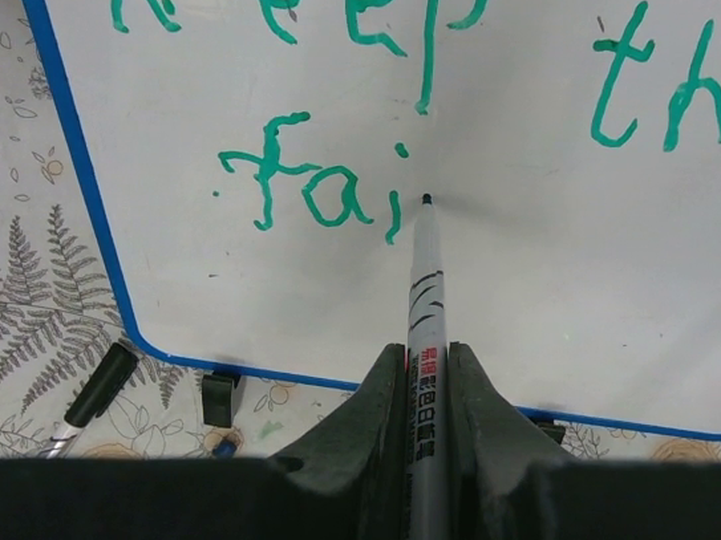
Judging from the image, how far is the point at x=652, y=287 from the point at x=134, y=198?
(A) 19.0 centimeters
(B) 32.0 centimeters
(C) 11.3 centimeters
A
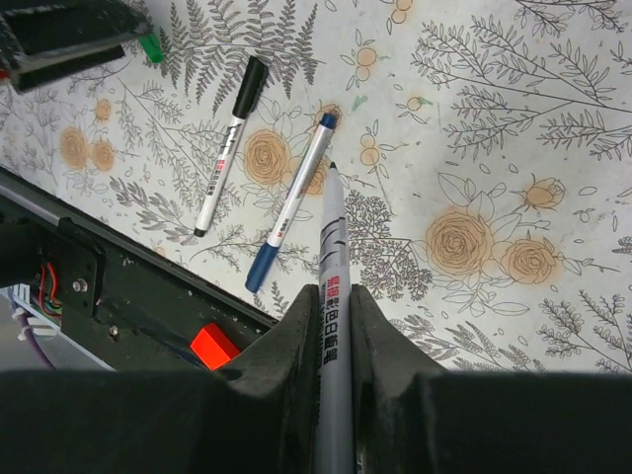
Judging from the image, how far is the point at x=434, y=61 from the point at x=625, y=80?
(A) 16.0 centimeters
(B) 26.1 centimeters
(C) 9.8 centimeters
C
